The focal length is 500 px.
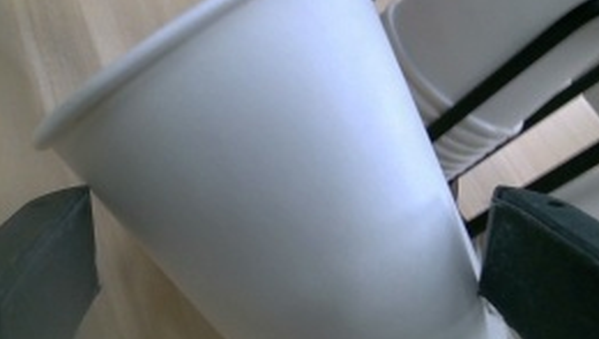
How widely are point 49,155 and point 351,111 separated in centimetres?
11.8

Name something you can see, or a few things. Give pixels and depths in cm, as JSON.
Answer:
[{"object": "paper cup", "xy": [277, 206], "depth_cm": 7.7}]

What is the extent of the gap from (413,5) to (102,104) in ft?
0.492

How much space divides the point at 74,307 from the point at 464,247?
0.236 feet

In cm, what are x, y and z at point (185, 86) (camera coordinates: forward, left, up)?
(7.9, 1.8, 1.3)

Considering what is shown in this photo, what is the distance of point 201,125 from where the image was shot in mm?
84

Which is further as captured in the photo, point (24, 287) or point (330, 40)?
point (330, 40)

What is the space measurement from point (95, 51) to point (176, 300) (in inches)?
4.20

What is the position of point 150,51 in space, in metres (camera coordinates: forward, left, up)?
(0.067, 0.020, 0.016)

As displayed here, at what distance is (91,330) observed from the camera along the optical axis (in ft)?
0.445

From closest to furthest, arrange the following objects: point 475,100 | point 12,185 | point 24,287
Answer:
point 24,287
point 12,185
point 475,100

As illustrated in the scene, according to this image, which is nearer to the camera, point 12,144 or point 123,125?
point 123,125

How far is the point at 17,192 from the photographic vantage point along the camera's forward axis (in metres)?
0.145

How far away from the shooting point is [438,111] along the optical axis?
0.194 metres

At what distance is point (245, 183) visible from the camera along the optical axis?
0.082m

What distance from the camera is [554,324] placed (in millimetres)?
81

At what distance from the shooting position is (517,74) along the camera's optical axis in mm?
169

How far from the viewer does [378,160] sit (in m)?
0.083
